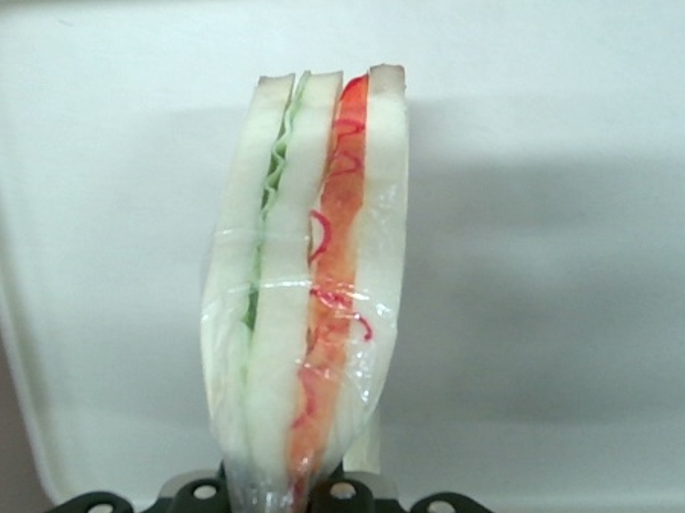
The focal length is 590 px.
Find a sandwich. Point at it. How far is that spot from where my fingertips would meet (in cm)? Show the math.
Where the fingertips would meet: pixel (292, 445), depth ≈ 16.3 cm
Sandwich: pixel (302, 311), depth ≈ 12.9 cm
Forward = object depth - fingertip depth = 12.9 - 16.3 = -3.4 cm
Right of the fingertips ≈ 0.5 cm
Down from the fingertips ≈ -4.0 cm
Straight-line distance = sqrt(forward^2 + right^2 + down^2) = sqrt((-3.4)^2 + 0.5^2 + (-4.0)^2) = 5.3 cm
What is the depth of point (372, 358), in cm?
12.9
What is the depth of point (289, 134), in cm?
16.3
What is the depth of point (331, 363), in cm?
12.5
